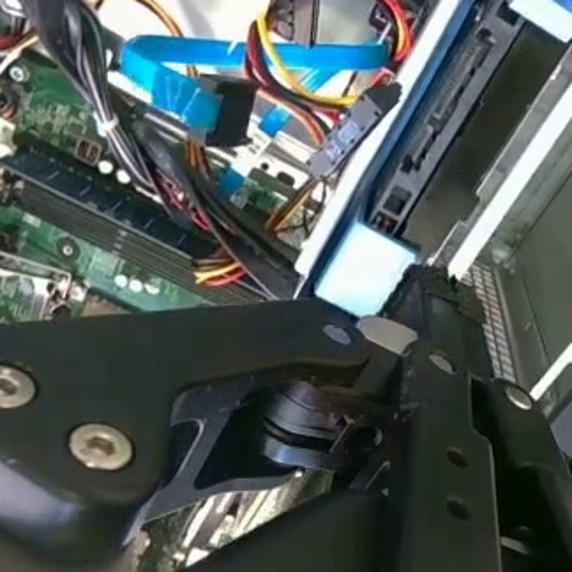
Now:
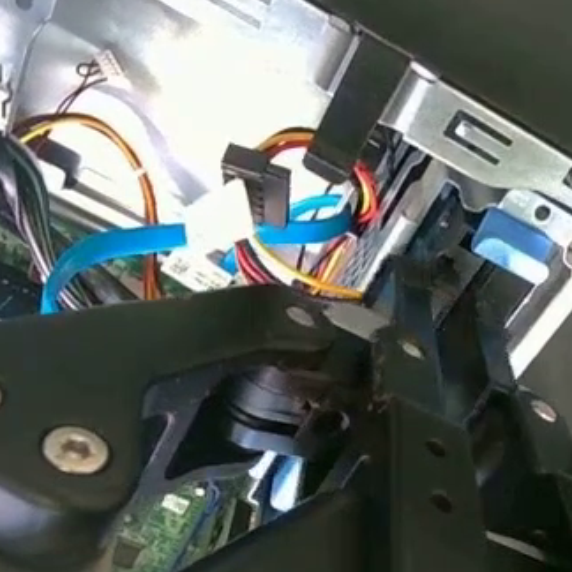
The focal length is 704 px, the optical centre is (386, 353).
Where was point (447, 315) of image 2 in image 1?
[485, 82]
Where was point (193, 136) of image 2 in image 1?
[232, 18]
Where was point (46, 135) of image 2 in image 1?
[96, 13]
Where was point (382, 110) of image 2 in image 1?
out of view
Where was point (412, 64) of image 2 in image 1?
out of view
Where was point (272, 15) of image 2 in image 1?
out of view
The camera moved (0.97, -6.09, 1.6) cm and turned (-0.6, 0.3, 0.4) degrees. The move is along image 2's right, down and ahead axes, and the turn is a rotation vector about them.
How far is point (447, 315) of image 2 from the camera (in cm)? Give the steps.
In image 1: (485, 82)
Lens distortion: small
Corrected for the turn = (485, 82) rotated by (0.6, -0.3, -0.4) degrees = (480, 73)
Parallax in y = 73 - 315 = -242 px
Pixels from centre = 73 - 353 = -280 px
Depth = (focal length * move down - pixels from centre * move ahead) / parallax = (704 * (-6.09) - (-280) * 1.6) / (-242) = (-4287.36 - (-448)) / (-242) = -3839.36 / (-242) = 15.9 cm
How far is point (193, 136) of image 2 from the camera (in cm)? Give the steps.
In image 1: (232, 18)
Lens distortion: small
Corrected for the turn = (232, 18) rotated by (0.6, -0.3, -0.4) degrees = (225, 10)
Parallax in y = 10 - 136 = -126 px
Pixels from centre = 10 - 353 = -343 px
Depth = (focal length * move down - pixels from centre * move ahead) / parallax = (704 * (-6.09) - (-343) * 1.6) / (-126) = (-4287.36 - (-548.8)) / (-126) = -3738.56 / (-126) = 29.7 cm
